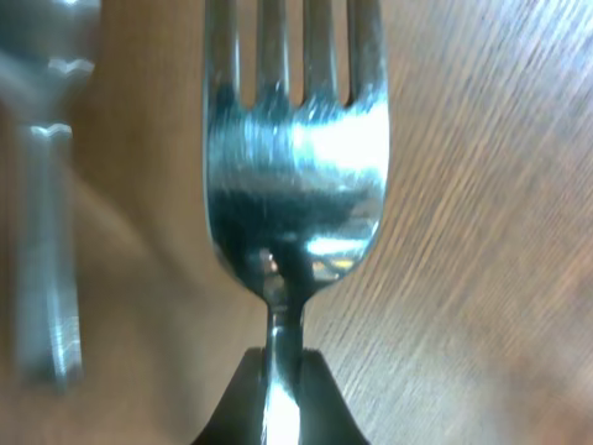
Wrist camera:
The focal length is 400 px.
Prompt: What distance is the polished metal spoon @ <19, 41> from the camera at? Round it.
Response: Approximately 0.10 m

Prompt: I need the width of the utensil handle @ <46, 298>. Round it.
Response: Approximately 0.02 m

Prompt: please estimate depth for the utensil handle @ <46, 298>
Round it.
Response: Approximately 0.14 m

